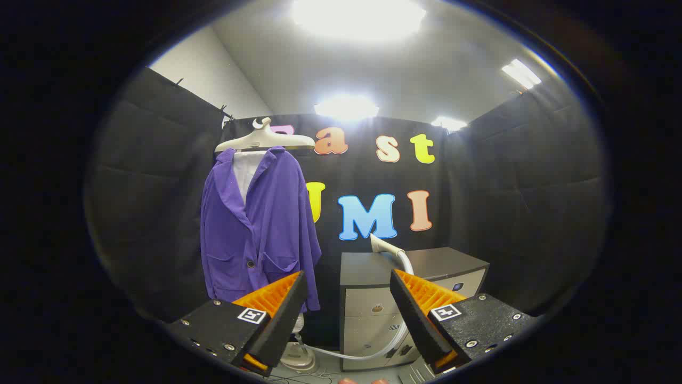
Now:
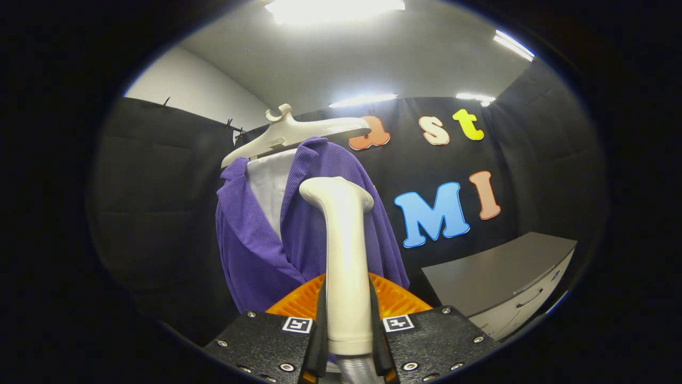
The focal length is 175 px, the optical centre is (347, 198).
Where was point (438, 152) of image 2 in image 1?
[385, 167]
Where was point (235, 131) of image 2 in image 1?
[226, 116]
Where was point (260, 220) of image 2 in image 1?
[235, 189]
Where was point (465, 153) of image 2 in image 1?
[411, 172]
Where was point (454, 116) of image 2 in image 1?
[411, 139]
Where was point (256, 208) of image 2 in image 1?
[234, 182]
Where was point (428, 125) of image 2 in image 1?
[383, 144]
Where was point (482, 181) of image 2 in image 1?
[419, 198]
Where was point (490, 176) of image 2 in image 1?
[428, 196]
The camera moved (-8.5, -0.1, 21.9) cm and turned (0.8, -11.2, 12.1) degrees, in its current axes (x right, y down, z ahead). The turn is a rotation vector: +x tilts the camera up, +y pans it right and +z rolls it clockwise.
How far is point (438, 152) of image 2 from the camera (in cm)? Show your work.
In image 1: (385, 167)
Lens distortion: too large to triangulate
Estimated depth ≈ 82.8 cm
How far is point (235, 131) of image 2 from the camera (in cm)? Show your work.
In image 1: (226, 116)
Lens distortion: too large to triangulate
Estimated depth ≈ 112.6 cm
